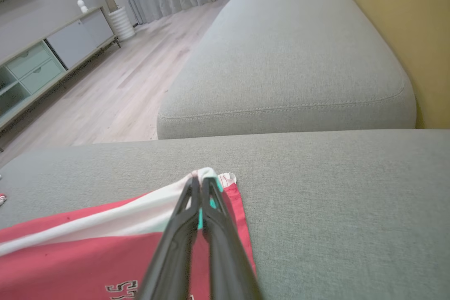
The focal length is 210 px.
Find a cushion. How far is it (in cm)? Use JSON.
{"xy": [293, 69], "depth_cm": 42.8}
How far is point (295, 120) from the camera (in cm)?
39.7
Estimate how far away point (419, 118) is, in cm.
36.6
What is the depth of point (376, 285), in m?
0.153
